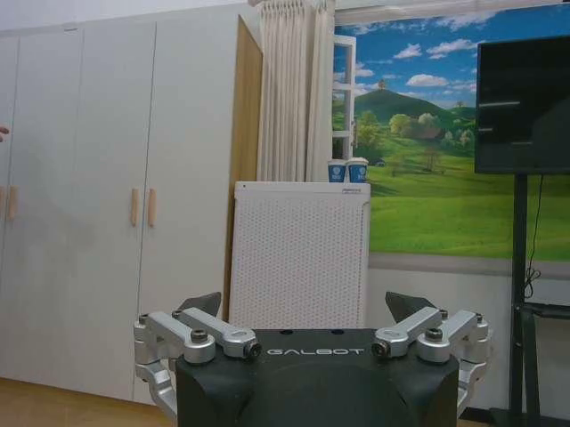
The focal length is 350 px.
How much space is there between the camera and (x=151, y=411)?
1511 millimetres

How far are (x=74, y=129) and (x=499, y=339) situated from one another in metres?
2.23

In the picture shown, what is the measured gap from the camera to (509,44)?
1452mm

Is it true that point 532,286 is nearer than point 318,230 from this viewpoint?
No

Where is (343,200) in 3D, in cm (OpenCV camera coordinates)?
(22.3, -7.4, 136.4)

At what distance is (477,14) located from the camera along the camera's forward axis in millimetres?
1720

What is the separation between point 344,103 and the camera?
1.86 metres

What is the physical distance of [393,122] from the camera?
1796mm

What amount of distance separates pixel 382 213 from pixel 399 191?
5.37 inches

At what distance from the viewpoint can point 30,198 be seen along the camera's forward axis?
1.68 meters

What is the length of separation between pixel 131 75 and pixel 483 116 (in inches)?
61.24

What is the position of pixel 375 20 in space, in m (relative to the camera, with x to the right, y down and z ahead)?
(0.471, -1.047, 1.831)

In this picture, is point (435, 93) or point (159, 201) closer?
point (159, 201)

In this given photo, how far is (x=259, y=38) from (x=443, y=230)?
4.490 feet

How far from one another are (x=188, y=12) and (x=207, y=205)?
4.245 ft

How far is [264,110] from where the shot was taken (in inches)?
71.16

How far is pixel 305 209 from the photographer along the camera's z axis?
139.7 cm

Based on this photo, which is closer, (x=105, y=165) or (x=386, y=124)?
(x=105, y=165)

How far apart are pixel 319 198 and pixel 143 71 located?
0.98 metres

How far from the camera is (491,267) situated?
1.66 m

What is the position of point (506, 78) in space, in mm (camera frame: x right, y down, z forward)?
(926, -593, 1461)

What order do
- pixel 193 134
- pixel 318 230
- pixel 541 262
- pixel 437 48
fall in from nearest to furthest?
pixel 318 230
pixel 193 134
pixel 541 262
pixel 437 48

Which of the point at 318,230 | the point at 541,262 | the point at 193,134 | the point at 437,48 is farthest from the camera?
the point at 437,48
